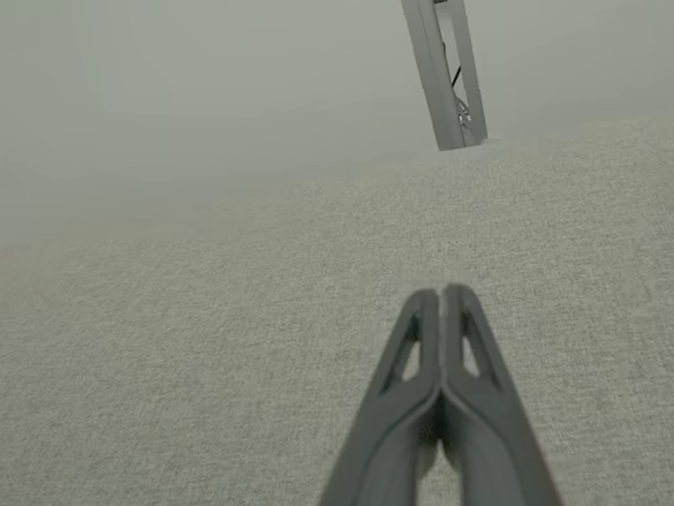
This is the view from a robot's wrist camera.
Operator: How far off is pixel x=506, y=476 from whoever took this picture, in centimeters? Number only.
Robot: 6.3
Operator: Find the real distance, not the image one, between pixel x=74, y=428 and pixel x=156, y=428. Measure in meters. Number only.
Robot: 0.046
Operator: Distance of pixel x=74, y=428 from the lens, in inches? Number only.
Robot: 11.0
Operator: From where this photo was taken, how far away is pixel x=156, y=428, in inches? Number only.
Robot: 10.2
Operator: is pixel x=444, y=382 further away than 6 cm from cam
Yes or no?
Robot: yes
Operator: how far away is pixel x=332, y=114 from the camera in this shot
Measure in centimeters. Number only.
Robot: 74.4
